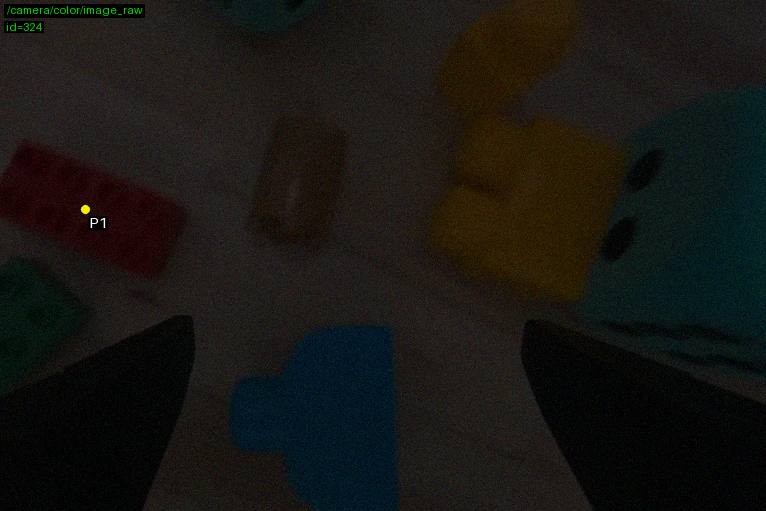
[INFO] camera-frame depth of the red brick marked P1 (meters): 0.172
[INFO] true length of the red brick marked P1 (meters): 0.067
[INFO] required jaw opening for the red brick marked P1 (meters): 0.031
